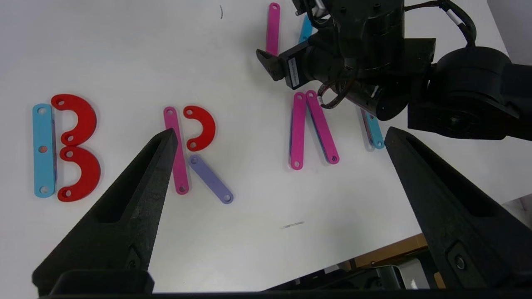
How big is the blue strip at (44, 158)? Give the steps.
True size ≈ 12.1 cm
Edges: (43, 103), (45, 197)
Apparent size = √((45 - 43)² + (197 - 103)²) = 94 px
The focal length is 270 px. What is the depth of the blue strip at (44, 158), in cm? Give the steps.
Depth = focal length · true size / apparent size = 270 · 12.1 / 94 = 34.8 cm
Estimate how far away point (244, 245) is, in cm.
37.9
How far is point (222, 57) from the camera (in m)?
0.44
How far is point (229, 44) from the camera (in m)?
0.45
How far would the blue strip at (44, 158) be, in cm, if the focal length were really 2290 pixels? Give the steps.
Depth = focal length · true size / apparent size = 2290 · 12.1 / 94 = 294.8 cm
